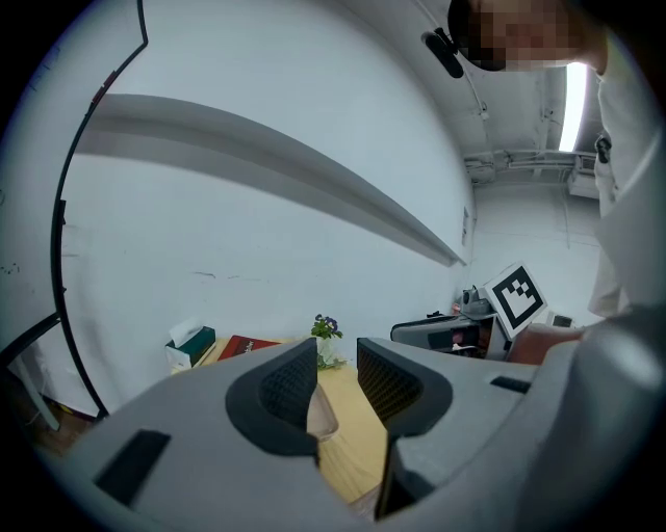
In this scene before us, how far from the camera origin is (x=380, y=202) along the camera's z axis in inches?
30.84

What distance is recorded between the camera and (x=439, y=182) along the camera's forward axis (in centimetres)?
110.4

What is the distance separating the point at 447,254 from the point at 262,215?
207.2cm

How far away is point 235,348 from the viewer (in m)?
0.419

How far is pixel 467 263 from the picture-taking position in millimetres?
2288

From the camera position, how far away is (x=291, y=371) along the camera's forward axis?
7.9cm

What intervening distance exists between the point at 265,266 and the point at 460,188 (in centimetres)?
237.0

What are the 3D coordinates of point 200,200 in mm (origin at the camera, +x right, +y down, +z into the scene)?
(-441, -212, 406)

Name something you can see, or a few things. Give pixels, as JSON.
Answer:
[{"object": "dish", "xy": [321, 415]}]

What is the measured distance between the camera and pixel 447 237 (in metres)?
1.329

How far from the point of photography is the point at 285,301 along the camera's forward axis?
0.642 meters

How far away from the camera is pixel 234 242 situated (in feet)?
1.633

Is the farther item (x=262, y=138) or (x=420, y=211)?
(x=420, y=211)

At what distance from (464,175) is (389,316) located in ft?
7.966

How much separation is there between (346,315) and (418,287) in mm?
894

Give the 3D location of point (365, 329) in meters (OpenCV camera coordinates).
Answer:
(0.214, 0.441, 0.987)

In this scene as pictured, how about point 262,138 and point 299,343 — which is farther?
point 262,138

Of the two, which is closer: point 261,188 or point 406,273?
point 261,188
